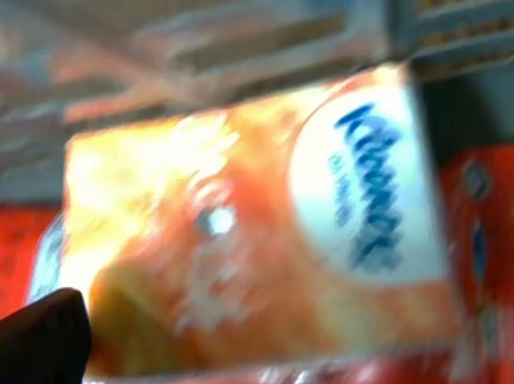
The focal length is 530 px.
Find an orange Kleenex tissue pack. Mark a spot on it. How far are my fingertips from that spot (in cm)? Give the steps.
Where the fingertips would meet: pixel (318, 319), depth ≈ 9.5 cm
Orange Kleenex tissue pack: pixel (257, 257), depth ≈ 9.1 cm
Forward = object depth - fingertip depth = 9.1 - 9.5 = -0.4 cm
Right of the fingertips ≈ -1.0 cm
Down from the fingertips ≈ -1.2 cm
Straight-line distance = √(forward² + right² + down²) = √((-0.4)² + (-1.0)² + (-1.2)²) = 1.6 cm
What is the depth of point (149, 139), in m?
0.10
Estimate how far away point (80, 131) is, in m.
0.11
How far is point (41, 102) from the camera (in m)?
0.08
